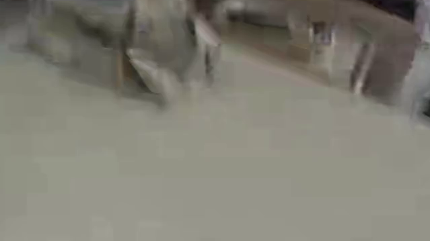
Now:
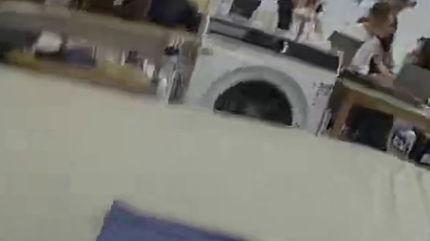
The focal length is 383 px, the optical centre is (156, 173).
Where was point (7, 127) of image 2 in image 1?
[289, 140]
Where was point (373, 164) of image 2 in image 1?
out of view
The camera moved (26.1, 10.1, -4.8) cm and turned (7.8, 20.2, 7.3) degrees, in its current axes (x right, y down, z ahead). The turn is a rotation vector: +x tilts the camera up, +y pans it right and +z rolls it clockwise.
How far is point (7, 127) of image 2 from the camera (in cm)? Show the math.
Match in image 1: (289, 140)
Lens distortion: too large to triangulate
Depth by eye ~ 65.5 cm
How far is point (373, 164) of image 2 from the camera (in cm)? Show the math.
Match in image 1: out of view, so can't triangulate
Depth by eye ~ 104.2 cm
